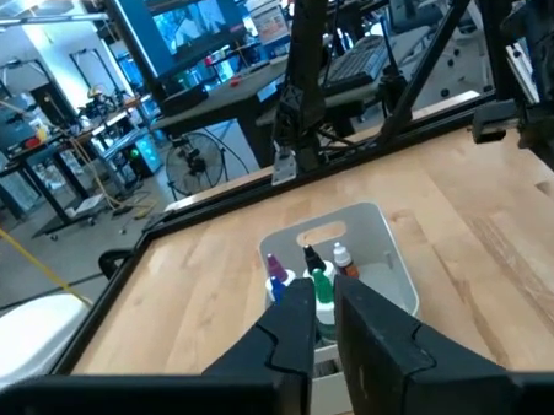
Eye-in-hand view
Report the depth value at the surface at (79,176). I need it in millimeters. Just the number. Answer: 4542
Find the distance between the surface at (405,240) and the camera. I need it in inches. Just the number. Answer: 18.8
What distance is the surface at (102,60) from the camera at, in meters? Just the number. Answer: 4.903
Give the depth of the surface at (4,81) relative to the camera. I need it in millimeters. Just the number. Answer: 4440
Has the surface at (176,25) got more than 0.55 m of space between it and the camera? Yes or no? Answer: Yes
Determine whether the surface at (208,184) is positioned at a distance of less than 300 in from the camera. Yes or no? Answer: Yes
